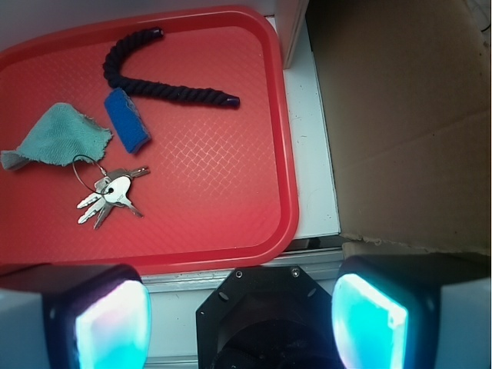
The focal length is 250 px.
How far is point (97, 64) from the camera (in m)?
0.31
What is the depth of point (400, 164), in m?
0.17
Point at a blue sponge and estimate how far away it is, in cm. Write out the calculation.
Pixel: (134, 134)
Opposite edges: (112, 91), (140, 147)
Size in the image = √((140 − 112)² + (147 − 91)²) = 63 px
True size ≈ 7.2 cm
Depth = focal length × true size / size in the image = 250 × 7.2 / 63 = 28.6 cm
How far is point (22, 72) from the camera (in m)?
0.31
